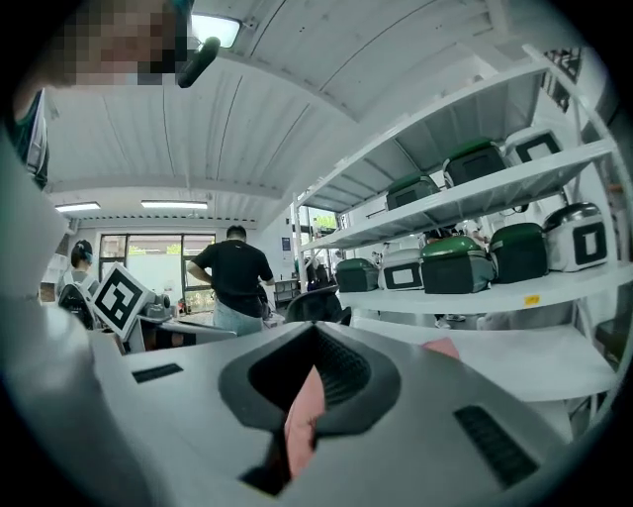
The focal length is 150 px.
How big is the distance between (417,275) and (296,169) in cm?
221.7

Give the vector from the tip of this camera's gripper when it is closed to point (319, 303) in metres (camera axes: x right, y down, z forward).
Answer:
(0.015, 0.173, 0.516)

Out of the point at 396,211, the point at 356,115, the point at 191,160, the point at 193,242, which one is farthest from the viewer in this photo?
the point at 193,242

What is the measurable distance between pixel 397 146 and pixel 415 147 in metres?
0.13

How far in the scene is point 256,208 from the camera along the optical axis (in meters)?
3.31

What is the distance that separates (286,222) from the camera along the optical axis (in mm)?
4577

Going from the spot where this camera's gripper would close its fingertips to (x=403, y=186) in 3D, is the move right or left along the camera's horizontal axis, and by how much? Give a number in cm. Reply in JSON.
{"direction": "right", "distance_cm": 47.7}

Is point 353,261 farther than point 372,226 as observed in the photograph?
Yes

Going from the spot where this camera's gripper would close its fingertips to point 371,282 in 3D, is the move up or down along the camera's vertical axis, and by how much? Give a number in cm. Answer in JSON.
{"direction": "down", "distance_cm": 16.8}

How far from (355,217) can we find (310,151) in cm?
421.2

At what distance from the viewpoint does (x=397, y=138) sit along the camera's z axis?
620 millimetres

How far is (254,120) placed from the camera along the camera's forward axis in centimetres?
120.5

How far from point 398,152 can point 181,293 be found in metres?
4.84

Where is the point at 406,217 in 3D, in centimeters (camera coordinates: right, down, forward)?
(39.0, -14.9, 60.0)

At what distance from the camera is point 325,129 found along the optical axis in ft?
4.86

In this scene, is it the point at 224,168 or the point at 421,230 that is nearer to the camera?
the point at 421,230

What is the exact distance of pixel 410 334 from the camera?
880 millimetres

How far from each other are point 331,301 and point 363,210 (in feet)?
18.61

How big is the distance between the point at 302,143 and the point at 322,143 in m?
0.27

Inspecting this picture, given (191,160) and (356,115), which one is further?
(191,160)

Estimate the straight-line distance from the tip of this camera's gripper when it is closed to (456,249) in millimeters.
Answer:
707

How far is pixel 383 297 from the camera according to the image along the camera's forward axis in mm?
738

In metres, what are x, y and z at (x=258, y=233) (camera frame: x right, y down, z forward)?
(-1.700, -0.508, 4.079)

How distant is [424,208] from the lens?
51.6 cm

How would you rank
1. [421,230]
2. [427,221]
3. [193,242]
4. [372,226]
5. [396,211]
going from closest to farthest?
[396,211] → [372,226] → [427,221] → [421,230] → [193,242]

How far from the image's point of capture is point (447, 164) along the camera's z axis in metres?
0.49

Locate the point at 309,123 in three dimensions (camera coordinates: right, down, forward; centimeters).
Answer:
(-10.2, -142.9, 137.0)
